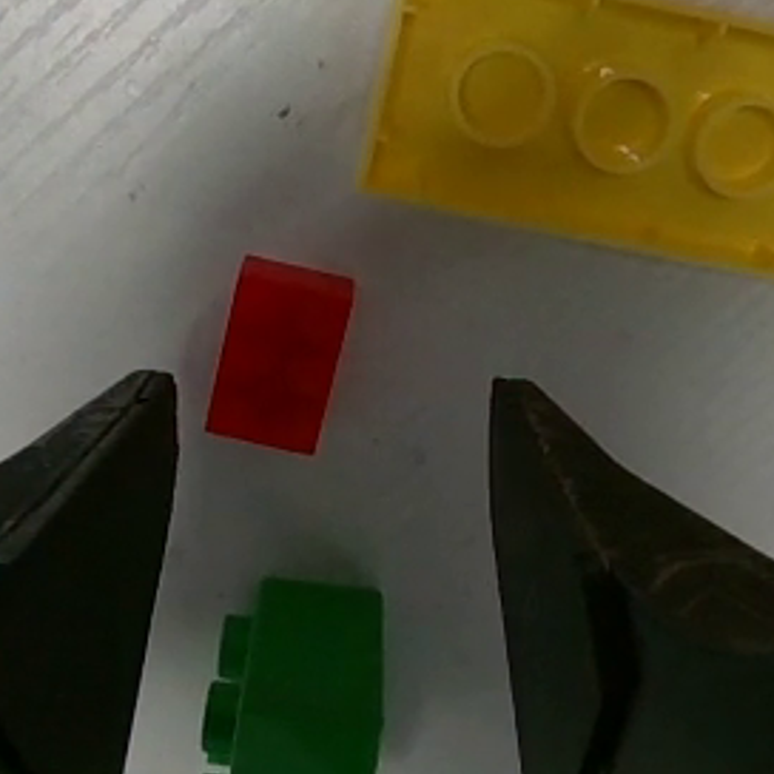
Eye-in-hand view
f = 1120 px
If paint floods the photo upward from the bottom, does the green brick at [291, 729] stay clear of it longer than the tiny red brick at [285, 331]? No.
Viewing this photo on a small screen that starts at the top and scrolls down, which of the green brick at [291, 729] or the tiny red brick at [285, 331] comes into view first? The tiny red brick.
